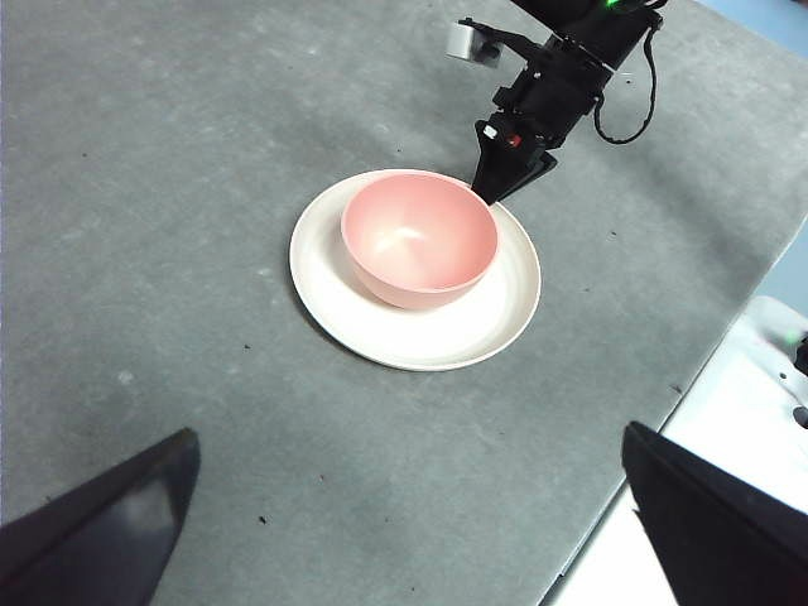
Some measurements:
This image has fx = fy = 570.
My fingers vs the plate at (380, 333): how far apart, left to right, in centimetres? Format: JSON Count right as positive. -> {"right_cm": -2.6}
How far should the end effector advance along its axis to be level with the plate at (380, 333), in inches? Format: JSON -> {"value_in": 11.4}
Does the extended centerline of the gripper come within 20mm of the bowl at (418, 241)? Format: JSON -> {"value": false}
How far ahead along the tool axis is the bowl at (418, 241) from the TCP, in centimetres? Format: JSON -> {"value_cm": 37.0}
